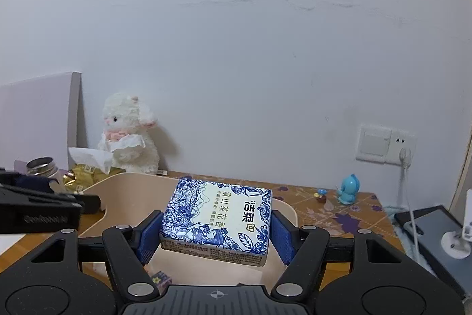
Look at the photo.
<question>The blue-and-white patterned box @ [221, 221] wider than 3 in?
A: Yes
B: No</question>
<answer>B</answer>
<question>Which is it for the plush lamb @ [127, 119] to reach the blue-and-white patterned box @ [221, 221]: farther from the camera, or closer to it?
A: farther
B: closer</question>
<answer>B</answer>
<question>The small blue figurine @ [346, 194] is the destination. Which way should the plush lamb @ [127, 119] be pushed: left or right?
A: left
B: right</question>
<answer>B</answer>
<question>Moving the small blue figurine @ [346, 194] so it sits at the blue-and-white patterned box @ [221, 221]: farther from the camera, or closer to the camera?
A: closer
B: farther</question>
<answer>A</answer>
<question>Someone wants to drag the blue-and-white patterned box @ [221, 221] to the plush lamb @ [127, 119]. Do they drag it right or left in the picture?
A: right
B: left</question>
<answer>B</answer>
<question>Say whether the blue-and-white patterned box @ [221, 221] appears up or down from the plush lamb @ [127, 119] in the image.
A: down
B: up</question>
<answer>A</answer>
<question>Picture-wise, does getting the small blue figurine @ [346, 194] to the plush lamb @ [127, 119] require moving it down or up?
A: up
B: down</question>
<answer>A</answer>
